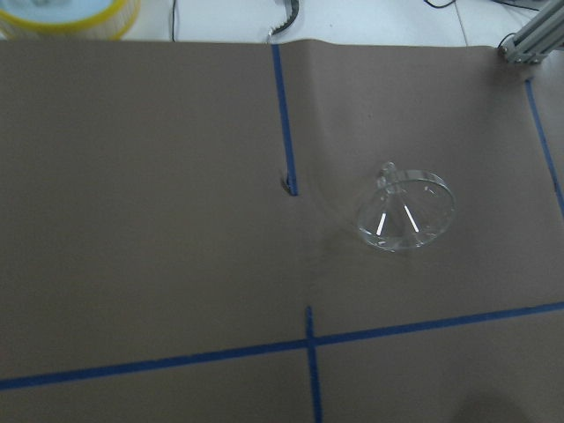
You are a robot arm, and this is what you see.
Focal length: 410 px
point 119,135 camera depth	47cm
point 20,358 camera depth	40cm
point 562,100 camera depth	63cm
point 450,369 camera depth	48cm
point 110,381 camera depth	41cm
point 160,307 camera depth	44cm
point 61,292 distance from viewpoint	42cm
